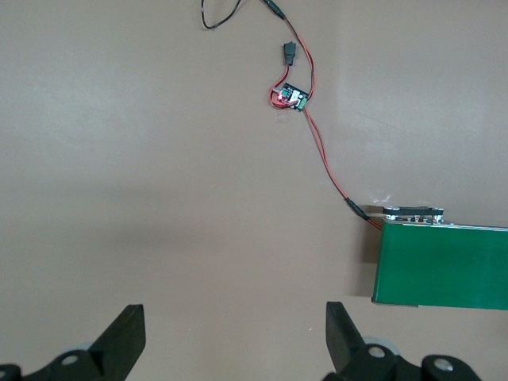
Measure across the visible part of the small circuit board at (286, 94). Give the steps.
Actual size ≈ 5.8 cm
Endpoints: (276, 89), (304, 103)
Size in the image = √((304 - 276)² + (103 - 89)²) = 31 px
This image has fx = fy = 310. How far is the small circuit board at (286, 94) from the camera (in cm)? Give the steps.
Depth = focal length · actual size / size in the image = 310 · 5.8 / 31 = 58.0 cm
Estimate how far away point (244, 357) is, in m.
0.646
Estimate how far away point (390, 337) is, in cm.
64.1
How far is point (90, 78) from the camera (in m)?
0.559
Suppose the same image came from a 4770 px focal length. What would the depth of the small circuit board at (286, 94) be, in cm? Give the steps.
Depth = focal length · actual size / size in the image = 4770 · 5.8 / 31 = 892.5 cm
